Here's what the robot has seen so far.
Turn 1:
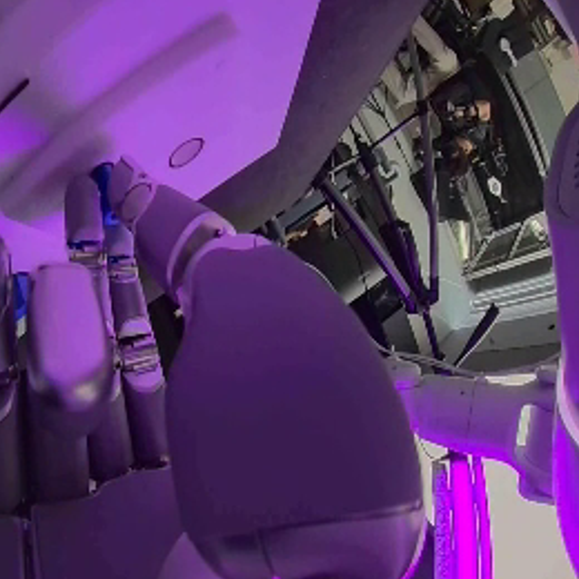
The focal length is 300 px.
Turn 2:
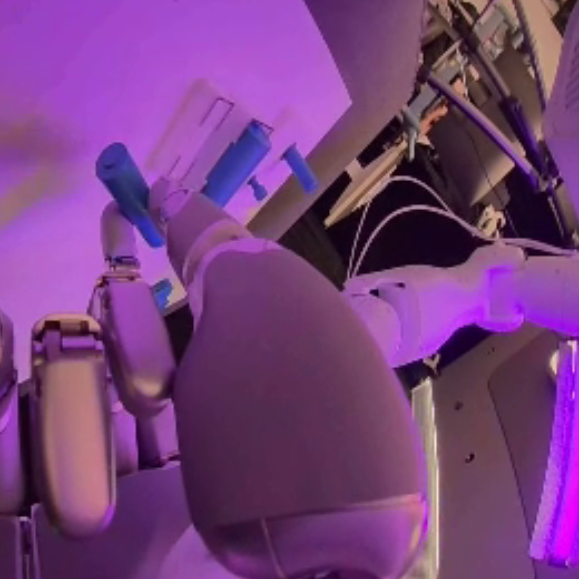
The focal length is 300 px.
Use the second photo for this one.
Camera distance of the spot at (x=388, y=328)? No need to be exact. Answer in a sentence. The depth of the spot at (x=388, y=328) is 376 millimetres.
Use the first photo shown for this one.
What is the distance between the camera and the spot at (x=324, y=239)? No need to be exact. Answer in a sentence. The z-distance from the camera to the spot at (x=324, y=239) is 1588 millimetres.
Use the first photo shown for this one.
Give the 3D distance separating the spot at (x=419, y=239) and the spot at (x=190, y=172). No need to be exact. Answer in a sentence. distance from the spot at (x=419, y=239) to the spot at (x=190, y=172) is roughly 3058 millimetres
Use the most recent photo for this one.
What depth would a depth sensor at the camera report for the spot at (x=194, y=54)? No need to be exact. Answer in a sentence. Seen from the camera, the spot at (x=194, y=54) lies at a depth of 122 millimetres.
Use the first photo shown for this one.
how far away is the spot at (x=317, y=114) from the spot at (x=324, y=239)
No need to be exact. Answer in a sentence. distance from the spot at (x=324, y=239) to the spot at (x=317, y=114) is roughly 1325 millimetres
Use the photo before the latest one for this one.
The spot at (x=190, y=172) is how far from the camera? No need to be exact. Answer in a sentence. Along the camera's viewing axis, the spot at (x=190, y=172) is 183 millimetres out.
